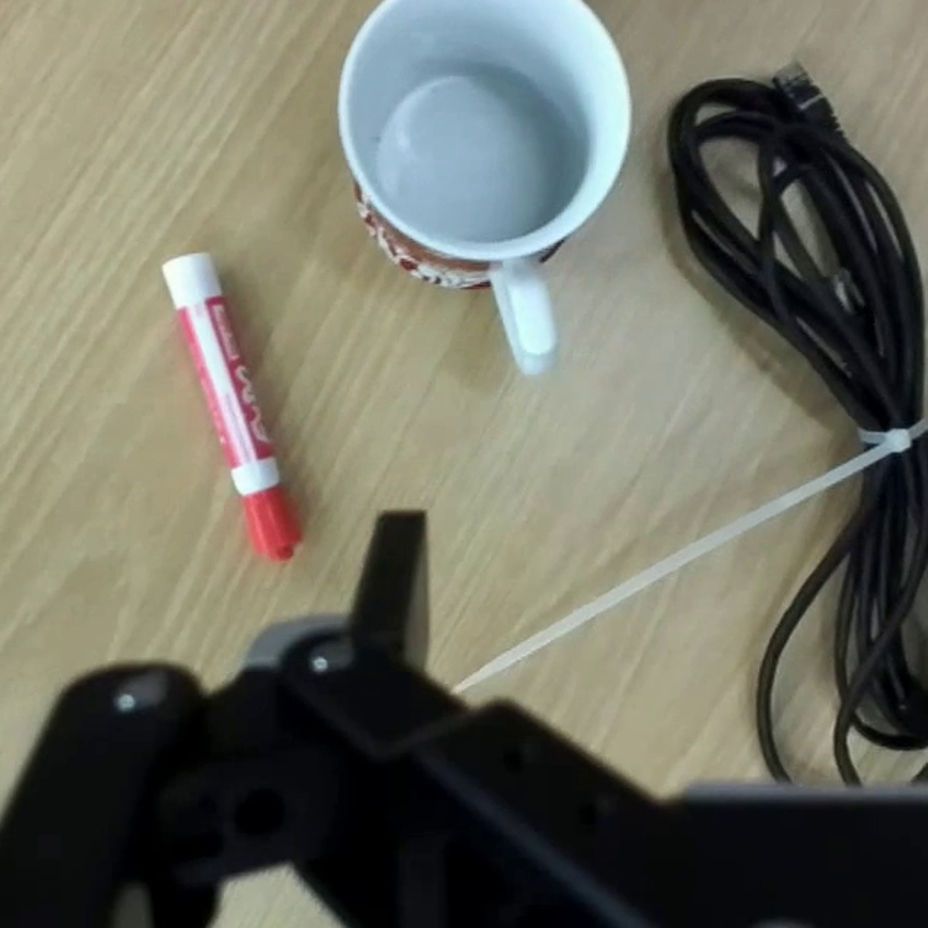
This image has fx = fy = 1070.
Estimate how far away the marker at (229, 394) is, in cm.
40.6
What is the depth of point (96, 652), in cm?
42.0
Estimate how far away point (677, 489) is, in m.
0.439
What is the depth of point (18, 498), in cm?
41.7
